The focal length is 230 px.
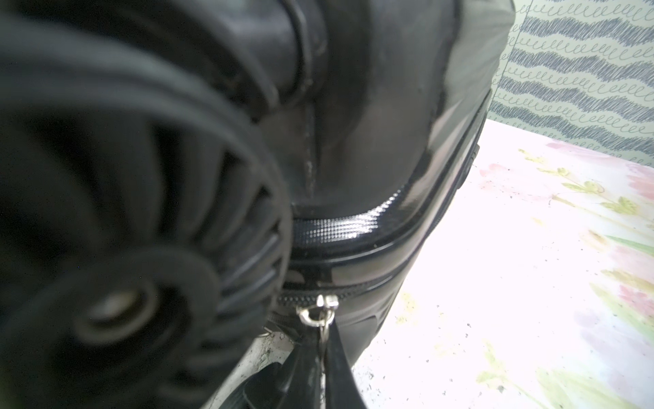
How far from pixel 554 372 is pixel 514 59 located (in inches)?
25.24

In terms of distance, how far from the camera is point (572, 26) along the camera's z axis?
1.515 ft

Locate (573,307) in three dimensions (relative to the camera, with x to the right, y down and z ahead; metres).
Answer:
(0.232, 0.093, 0.212)

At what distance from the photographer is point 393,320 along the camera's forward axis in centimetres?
20.2

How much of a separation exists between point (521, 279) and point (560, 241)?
0.094m

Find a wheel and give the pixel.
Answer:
(123,247)

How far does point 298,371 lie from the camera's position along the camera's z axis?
6.6 cm

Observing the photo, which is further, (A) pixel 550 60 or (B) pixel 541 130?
(B) pixel 541 130

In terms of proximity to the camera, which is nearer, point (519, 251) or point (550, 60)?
point (519, 251)

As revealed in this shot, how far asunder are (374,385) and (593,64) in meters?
0.694

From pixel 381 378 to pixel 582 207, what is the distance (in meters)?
0.369

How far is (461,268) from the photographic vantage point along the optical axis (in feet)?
0.796

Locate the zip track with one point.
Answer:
(293,300)

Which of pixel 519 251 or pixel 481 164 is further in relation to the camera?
pixel 481 164

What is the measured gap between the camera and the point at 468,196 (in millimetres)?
335

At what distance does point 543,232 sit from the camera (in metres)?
0.283

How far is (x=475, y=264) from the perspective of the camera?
0.810 ft

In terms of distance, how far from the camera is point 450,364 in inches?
6.99

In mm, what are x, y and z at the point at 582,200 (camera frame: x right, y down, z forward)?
(377, 1, 331)
